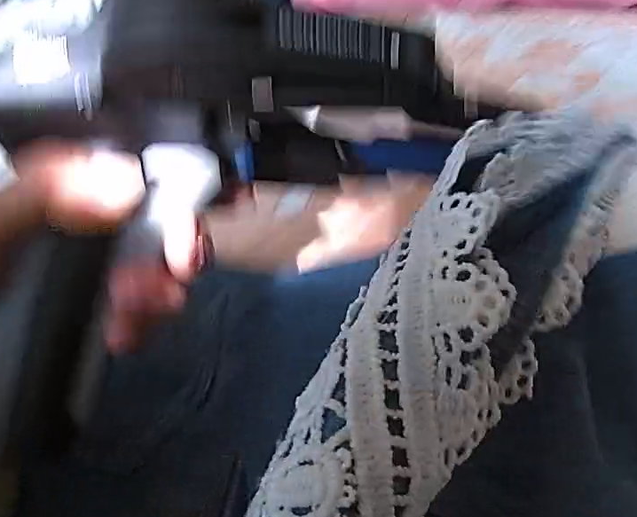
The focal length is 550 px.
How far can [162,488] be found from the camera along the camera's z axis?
184 mm

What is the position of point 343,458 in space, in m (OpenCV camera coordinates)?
(0.004, 0.031, 0.081)

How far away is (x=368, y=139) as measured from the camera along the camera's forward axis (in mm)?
229

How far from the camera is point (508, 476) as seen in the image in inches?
5.86

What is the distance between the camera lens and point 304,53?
0.14m

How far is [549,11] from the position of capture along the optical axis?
0.70 meters

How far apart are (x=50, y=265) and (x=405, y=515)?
12.6 centimetres

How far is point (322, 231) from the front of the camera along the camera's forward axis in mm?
327

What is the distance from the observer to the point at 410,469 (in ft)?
0.26

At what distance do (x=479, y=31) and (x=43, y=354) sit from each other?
668 mm

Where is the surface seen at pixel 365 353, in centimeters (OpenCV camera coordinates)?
(0.8, 1.6, 9.0)

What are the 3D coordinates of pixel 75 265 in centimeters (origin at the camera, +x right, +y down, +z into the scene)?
(-7.3, 0.0, 15.2)

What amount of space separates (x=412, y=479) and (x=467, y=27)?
2.360 ft

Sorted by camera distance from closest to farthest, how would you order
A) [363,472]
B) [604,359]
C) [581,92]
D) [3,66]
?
[363,472]
[3,66]
[604,359]
[581,92]

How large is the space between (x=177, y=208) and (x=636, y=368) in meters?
0.17

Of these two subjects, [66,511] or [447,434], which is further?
[66,511]

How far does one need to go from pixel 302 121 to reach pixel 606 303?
0.462 feet

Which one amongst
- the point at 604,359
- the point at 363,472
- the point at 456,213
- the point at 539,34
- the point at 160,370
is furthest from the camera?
the point at 539,34

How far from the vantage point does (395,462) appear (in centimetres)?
8.1

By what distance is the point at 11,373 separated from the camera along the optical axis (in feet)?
0.46

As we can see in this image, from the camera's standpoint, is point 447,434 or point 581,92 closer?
point 447,434

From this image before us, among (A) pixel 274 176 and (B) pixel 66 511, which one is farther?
(A) pixel 274 176

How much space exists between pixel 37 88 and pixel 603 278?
20.9 cm
